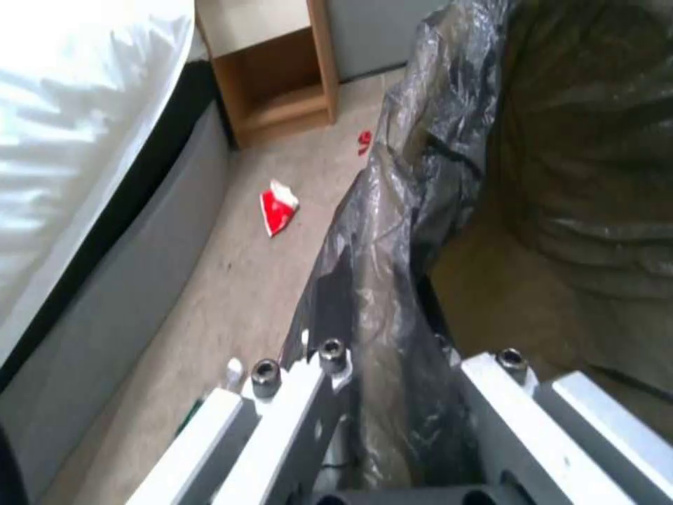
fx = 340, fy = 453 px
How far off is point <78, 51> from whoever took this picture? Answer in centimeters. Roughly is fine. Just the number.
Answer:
65
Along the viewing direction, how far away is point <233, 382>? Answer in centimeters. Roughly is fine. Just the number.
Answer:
69
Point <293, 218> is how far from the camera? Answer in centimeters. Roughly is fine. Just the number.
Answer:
101
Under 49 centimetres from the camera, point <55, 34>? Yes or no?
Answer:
No.
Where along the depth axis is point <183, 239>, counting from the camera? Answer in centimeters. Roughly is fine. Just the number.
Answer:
93
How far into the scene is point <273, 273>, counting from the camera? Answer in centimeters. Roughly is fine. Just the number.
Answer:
89
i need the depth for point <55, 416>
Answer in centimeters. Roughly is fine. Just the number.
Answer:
63
